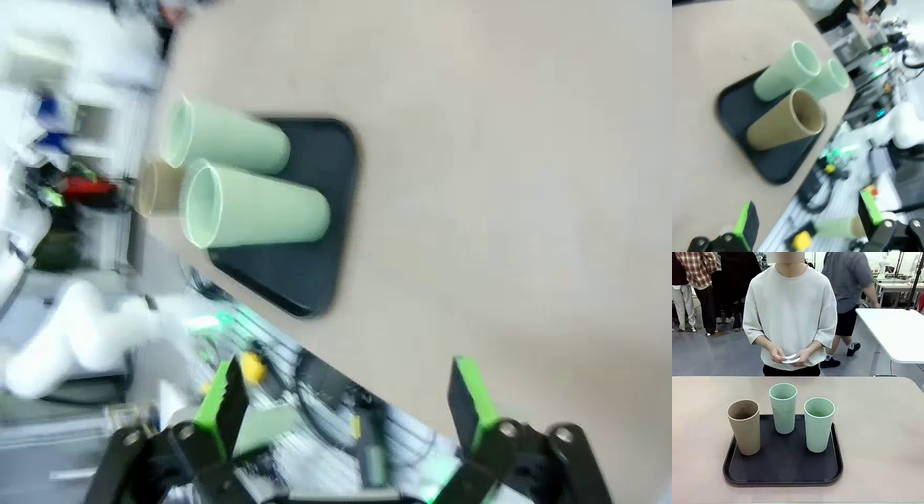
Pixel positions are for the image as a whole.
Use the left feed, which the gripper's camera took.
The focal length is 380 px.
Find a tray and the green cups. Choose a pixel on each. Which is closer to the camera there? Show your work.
Tray: at (315, 273), depth ≈ 49.3 cm
Green cups: at (257, 206), depth ≈ 38.7 cm
Compare the depths: 38.7 < 49.3
Closer: green cups
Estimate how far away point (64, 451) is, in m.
3.12
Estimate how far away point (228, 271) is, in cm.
62.8
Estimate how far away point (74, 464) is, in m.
3.14
